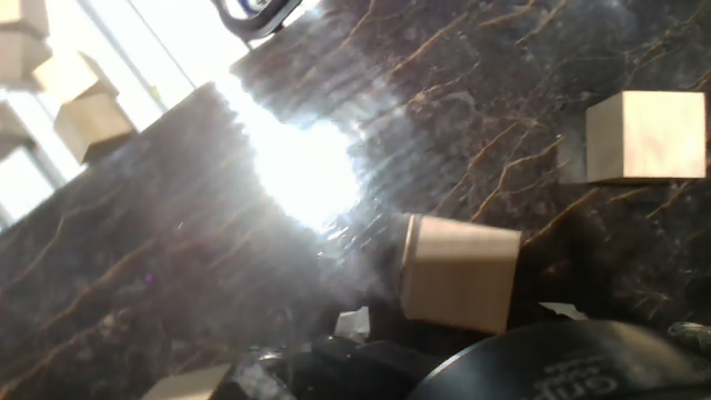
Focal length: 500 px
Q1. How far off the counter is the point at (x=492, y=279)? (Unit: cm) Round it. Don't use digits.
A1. ten centimetres

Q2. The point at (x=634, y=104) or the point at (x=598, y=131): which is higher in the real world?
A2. the point at (x=634, y=104)

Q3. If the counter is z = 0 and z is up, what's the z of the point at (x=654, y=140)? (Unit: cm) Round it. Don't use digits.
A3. five centimetres

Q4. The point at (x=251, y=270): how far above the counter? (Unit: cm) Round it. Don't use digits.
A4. zero centimetres

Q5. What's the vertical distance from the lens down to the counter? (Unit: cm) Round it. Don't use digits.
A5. thirty-four centimetres

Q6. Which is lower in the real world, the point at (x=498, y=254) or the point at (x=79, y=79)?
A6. the point at (x=79, y=79)

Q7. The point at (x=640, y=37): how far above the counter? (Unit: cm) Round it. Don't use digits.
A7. zero centimetres

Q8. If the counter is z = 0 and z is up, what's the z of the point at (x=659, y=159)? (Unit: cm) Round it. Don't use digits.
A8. five centimetres

